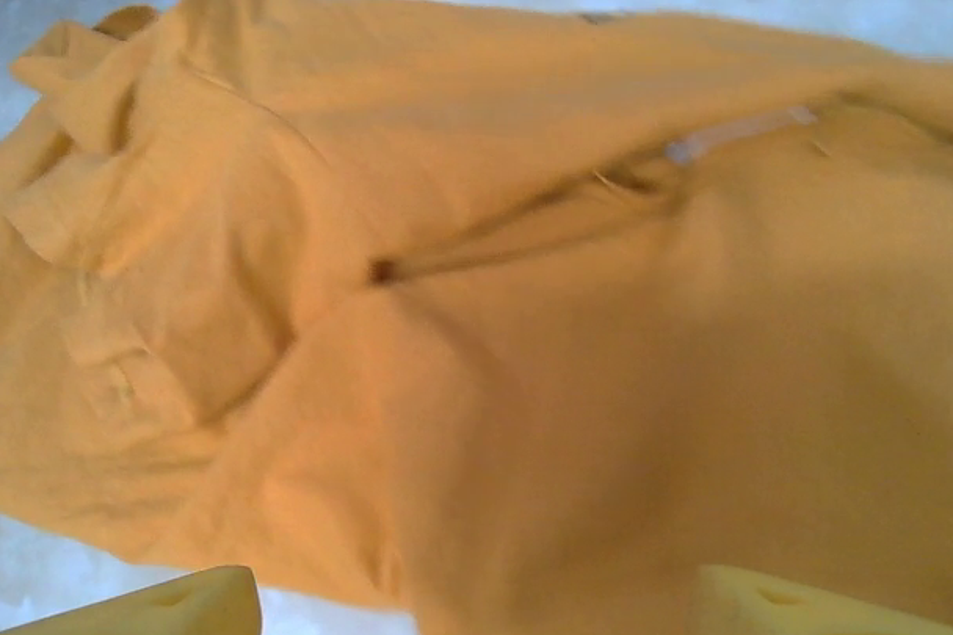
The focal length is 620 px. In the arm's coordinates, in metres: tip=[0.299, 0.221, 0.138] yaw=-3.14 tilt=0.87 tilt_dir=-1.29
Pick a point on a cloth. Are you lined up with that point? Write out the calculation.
Cloth: pixel (381, 303)
Going straight down, the gripper lands at: (569, 600)
Error right in the image ≈ -0.062 m
Error up in the image ≈ 0.101 m
Image right, in the arm's axes = (cos(yaw), sin(yaw)) = (cos(-3.14), sin(-3.14)) = (-1.000, -0.002)
Image up, in the arm's axes = (-sin(yaw), cos(yaw)) = (0.002, -1.000)
Move = error right × image right + error up × image up = -0.062 × (-1.000, -0.002) + 0.101 × (0.002, -1.000) = (0.062, -0.101) m
New position = tip + move = (0.299, 0.221) + (0.062, -0.101) = (0.361, 0.120) m
Distance to move = √(0.062² + (-0.101)²) = 0.119 m
Lined up (within 0.02 m)? 0.119 ≥ 0.02, so no
